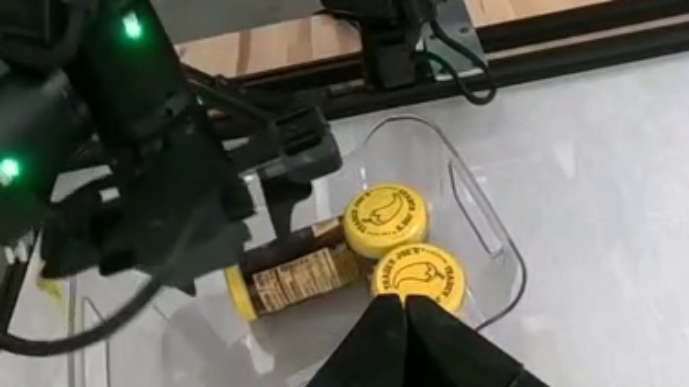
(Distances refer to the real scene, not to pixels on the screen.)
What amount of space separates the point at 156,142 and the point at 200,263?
6.4cm

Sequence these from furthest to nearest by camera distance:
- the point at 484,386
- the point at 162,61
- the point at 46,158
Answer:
the point at 162,61
the point at 46,158
the point at 484,386

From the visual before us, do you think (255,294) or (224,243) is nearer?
(224,243)

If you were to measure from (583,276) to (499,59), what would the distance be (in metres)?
0.24

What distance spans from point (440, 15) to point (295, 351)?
0.37m

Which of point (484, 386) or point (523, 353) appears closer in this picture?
point (484, 386)

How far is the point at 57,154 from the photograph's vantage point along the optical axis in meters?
0.26

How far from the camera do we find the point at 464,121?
538mm

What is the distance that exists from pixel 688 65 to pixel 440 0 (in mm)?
239

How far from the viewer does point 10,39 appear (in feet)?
0.76

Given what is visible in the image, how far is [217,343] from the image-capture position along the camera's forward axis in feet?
1.44

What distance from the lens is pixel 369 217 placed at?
13.94 inches

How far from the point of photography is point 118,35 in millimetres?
262

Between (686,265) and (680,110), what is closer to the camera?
(686,265)

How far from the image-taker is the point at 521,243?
44.5cm

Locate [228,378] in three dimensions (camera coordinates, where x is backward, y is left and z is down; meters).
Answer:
(-0.419, 0.083, 0.132)

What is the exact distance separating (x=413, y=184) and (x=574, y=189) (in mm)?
128

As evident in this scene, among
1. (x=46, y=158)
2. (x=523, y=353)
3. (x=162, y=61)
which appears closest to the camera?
(x=46, y=158)

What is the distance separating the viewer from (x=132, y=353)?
44.9cm

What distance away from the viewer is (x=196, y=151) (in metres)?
0.30

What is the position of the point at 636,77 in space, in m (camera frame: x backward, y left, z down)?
(-0.534, -0.262, -0.103)

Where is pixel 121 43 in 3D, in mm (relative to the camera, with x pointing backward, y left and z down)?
(-264, 98, -66)

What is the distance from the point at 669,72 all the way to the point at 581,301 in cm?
25.3
